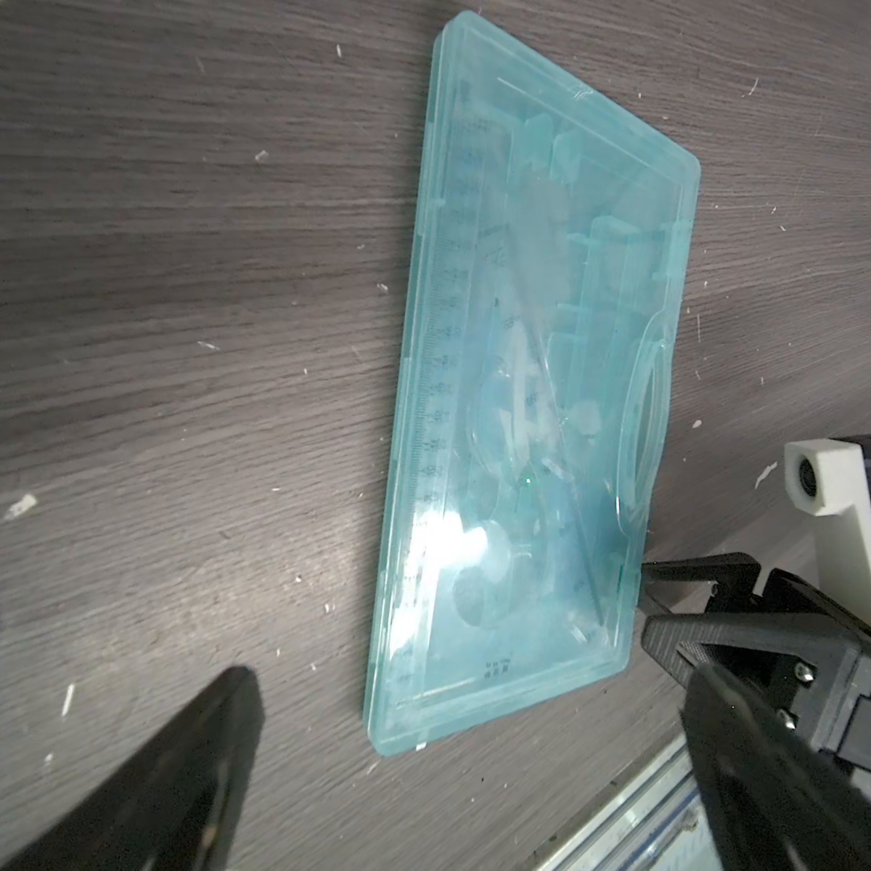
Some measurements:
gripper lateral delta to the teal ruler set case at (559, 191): right by 4.6 cm
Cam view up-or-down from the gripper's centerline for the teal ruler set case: up
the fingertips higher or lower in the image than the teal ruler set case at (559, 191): lower
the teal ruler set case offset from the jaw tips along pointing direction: 17.4 cm
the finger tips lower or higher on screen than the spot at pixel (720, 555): lower
